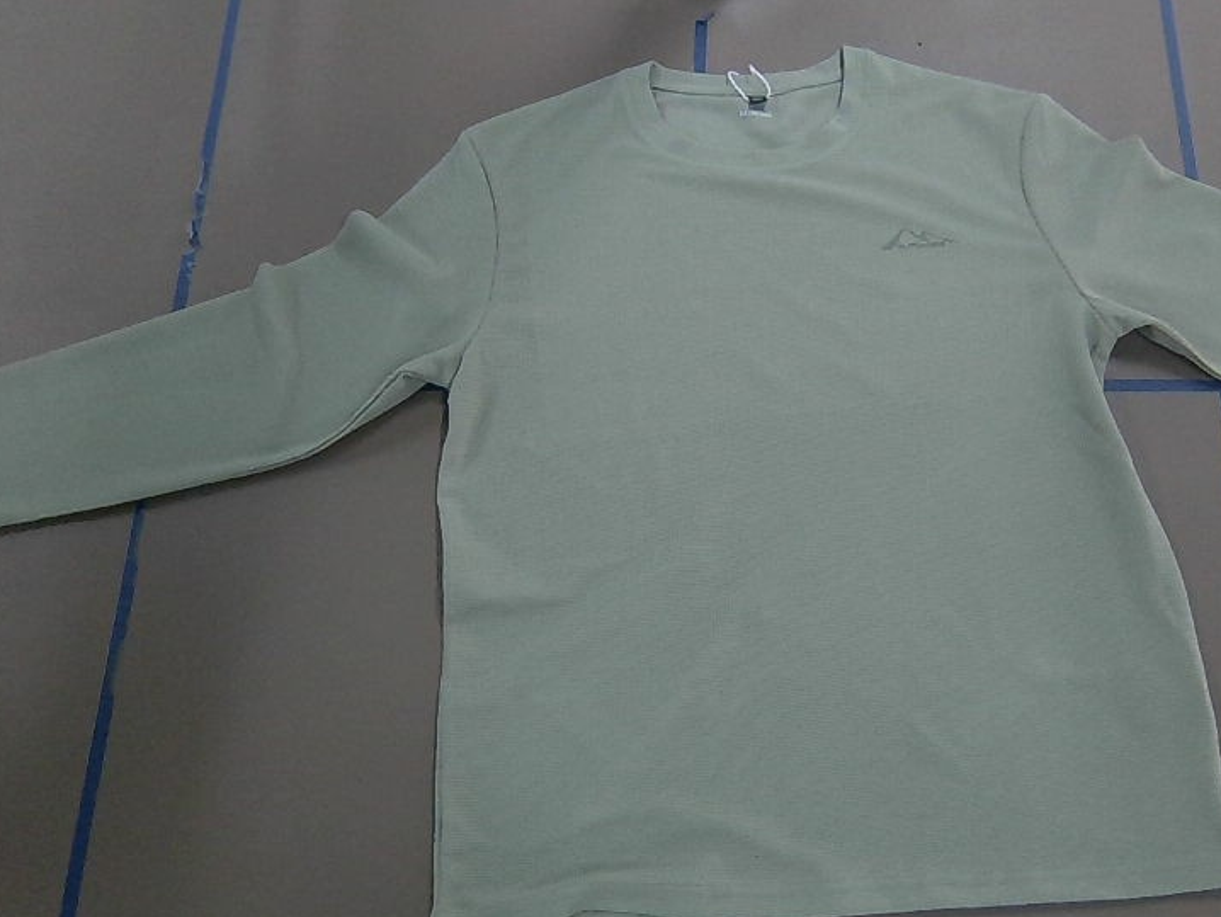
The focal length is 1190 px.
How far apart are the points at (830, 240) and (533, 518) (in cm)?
32.5
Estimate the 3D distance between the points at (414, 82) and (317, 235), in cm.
16.4
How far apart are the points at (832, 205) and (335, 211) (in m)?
0.39
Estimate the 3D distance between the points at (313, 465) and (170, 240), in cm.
23.6
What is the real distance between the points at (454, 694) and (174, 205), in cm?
47.2
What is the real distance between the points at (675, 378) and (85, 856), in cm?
51.5
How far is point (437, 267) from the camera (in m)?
0.92
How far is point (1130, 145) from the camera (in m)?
0.95
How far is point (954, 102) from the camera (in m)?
0.98
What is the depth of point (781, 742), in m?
0.80
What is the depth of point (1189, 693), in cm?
81.2
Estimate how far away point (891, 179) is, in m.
0.96
